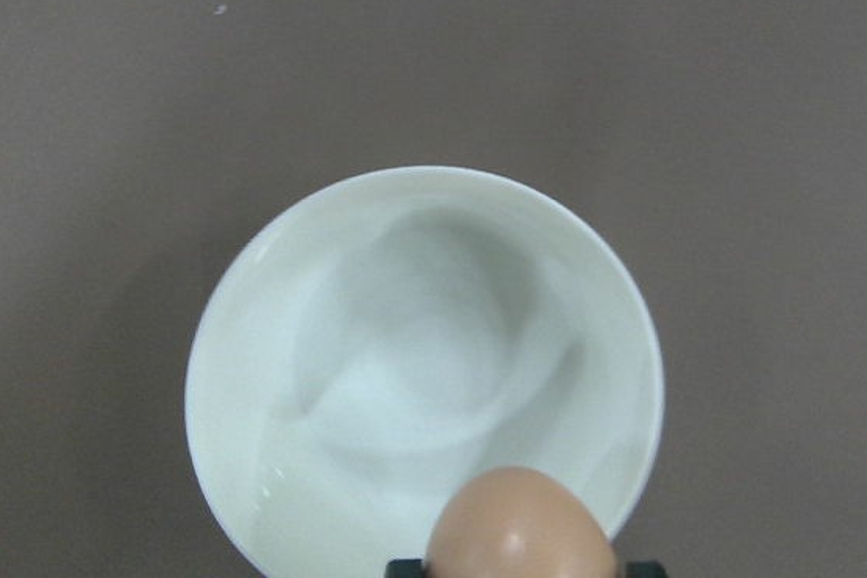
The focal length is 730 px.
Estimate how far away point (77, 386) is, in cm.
23.4
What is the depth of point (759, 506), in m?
0.250
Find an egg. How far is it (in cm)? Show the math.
Pixel: (513, 524)
Endpoints: (436, 522), (595, 522)
Size in the image = 595 - 436 = 159 px
True size ~ 3.4 cm
Depth = focal length * true size / size in the image = 730 * 3.4 / 159 = 15.6 cm
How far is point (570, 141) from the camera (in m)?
0.246
